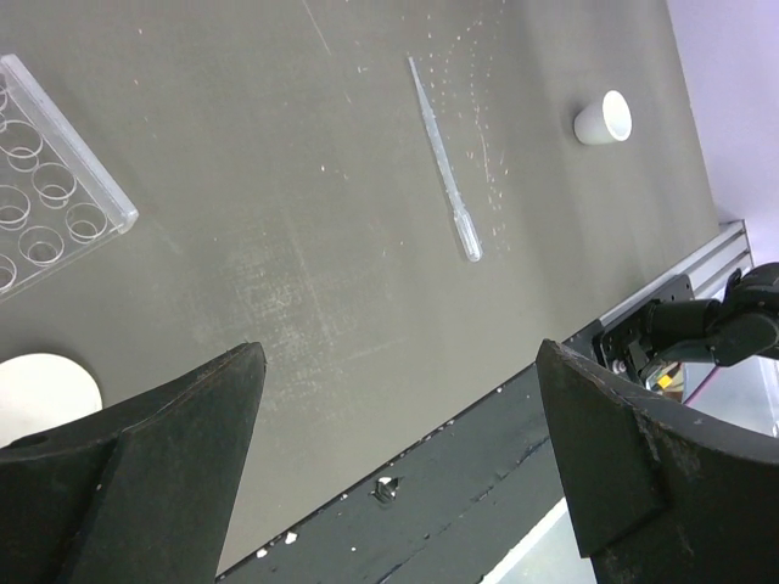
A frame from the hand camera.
Determine whether the white cup seen at x=604, y=122 is wider than 3cm. Return a boolean.
True
